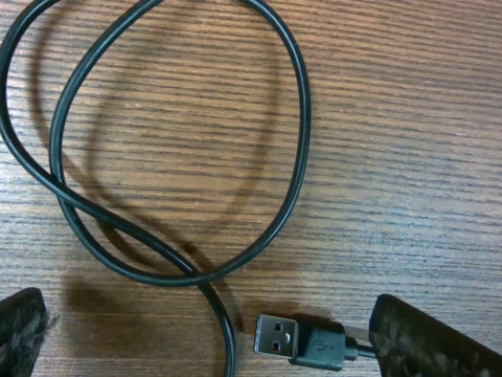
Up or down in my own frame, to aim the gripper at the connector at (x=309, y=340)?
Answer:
down
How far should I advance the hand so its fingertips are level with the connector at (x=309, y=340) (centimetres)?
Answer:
0.7
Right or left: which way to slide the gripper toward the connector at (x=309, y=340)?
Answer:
right
